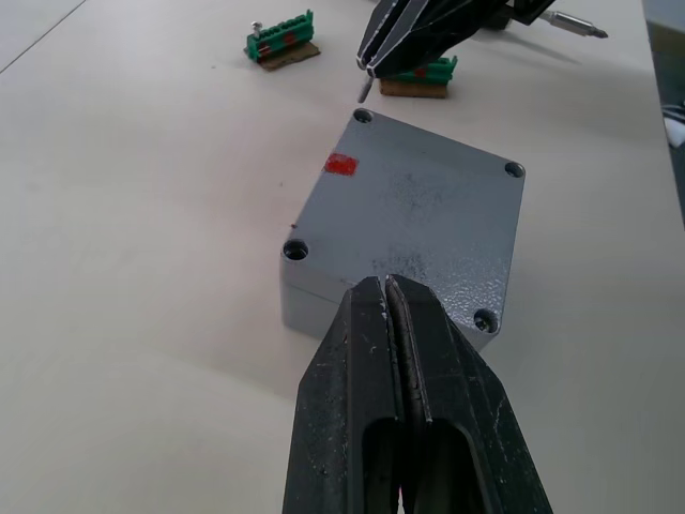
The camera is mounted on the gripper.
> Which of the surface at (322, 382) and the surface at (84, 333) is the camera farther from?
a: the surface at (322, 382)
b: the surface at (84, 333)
b
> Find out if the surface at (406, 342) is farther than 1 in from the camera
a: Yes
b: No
a
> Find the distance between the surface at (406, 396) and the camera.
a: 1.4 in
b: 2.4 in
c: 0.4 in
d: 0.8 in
b
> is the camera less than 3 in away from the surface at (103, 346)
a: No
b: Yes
a
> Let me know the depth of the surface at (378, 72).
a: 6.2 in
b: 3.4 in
a
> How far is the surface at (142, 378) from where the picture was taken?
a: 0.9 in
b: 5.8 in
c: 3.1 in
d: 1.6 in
b
